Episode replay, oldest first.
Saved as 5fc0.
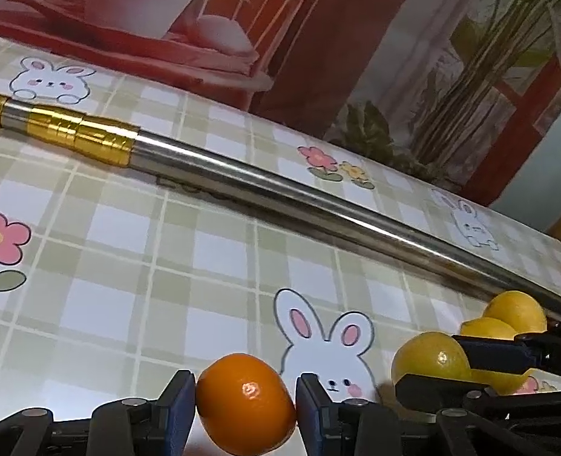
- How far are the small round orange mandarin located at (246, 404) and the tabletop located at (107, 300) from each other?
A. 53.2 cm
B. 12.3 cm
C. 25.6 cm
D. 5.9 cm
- B
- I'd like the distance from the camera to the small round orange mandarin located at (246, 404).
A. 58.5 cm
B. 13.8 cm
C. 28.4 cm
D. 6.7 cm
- B
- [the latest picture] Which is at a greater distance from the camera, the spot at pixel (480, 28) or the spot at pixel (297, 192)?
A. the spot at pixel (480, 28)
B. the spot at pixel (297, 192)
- A
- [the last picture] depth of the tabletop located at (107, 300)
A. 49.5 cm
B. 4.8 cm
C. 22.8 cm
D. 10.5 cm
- C
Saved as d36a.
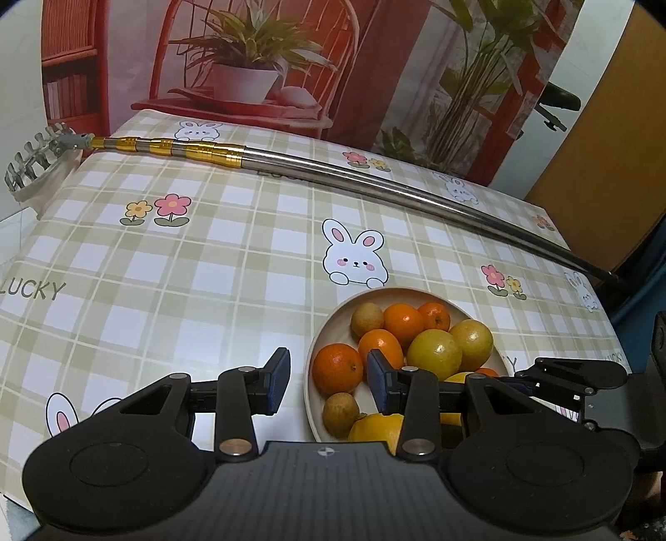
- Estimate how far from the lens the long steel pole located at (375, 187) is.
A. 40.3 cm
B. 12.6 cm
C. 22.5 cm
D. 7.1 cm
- A
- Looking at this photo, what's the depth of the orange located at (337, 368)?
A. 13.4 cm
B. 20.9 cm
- B
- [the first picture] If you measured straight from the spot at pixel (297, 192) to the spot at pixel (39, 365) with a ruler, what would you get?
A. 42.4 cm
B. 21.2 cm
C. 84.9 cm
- B
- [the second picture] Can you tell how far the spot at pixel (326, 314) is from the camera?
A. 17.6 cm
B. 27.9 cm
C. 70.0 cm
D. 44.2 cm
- B
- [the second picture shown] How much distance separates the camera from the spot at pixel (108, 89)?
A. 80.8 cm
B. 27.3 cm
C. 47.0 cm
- C
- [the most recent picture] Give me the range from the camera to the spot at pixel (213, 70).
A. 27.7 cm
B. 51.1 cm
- B
